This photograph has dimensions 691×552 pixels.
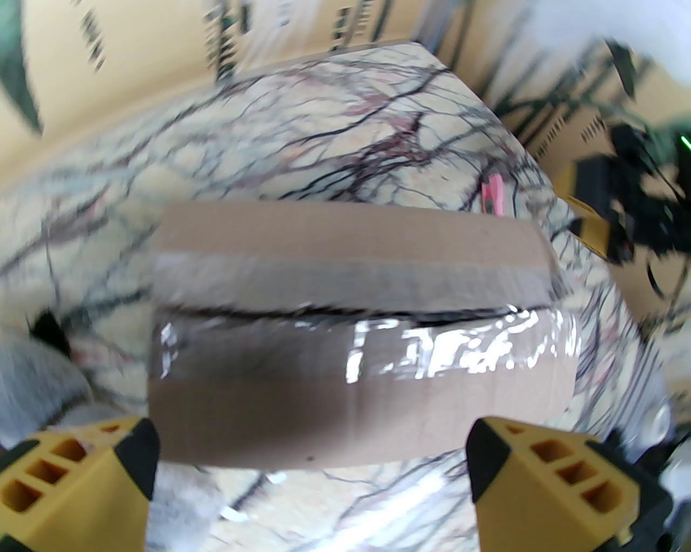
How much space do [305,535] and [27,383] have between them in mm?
264

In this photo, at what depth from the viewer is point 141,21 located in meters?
0.295

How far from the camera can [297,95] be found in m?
0.441

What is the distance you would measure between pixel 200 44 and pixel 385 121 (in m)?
0.266

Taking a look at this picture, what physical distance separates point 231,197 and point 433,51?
0.536 meters

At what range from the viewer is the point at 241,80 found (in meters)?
0.439

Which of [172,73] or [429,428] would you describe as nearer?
[429,428]

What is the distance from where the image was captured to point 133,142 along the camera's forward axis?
376 mm

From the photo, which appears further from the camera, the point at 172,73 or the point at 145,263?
the point at 172,73

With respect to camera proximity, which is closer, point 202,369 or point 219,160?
point 202,369

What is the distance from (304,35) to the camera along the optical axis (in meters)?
0.460

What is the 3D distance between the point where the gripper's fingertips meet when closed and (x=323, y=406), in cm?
5.3

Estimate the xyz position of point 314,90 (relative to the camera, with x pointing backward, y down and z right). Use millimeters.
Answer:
(-449, -236, 2)

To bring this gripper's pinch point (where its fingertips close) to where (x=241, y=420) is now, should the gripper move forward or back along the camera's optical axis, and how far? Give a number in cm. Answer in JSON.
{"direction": "forward", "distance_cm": 4.5}

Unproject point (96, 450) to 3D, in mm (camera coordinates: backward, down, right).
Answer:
(-65, 44, -52)

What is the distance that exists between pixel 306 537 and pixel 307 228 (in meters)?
0.276

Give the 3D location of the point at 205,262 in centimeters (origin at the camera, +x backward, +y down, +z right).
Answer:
(-15.7, -0.1, -4.8)

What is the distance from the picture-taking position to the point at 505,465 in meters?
0.068

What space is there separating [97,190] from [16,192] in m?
0.137

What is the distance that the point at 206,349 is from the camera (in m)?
0.139

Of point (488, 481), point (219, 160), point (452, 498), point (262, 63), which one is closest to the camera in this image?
point (488, 481)

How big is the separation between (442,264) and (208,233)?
115 mm

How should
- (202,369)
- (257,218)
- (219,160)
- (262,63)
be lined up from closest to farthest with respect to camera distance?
1. (202,369)
2. (257,218)
3. (219,160)
4. (262,63)

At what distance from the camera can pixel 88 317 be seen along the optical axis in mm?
295

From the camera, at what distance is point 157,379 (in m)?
0.134

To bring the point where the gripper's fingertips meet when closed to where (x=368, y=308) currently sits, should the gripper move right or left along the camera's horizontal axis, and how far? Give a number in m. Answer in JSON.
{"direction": "right", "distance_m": 0.029}

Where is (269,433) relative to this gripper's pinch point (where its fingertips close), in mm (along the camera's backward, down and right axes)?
(-46, 25, -13)
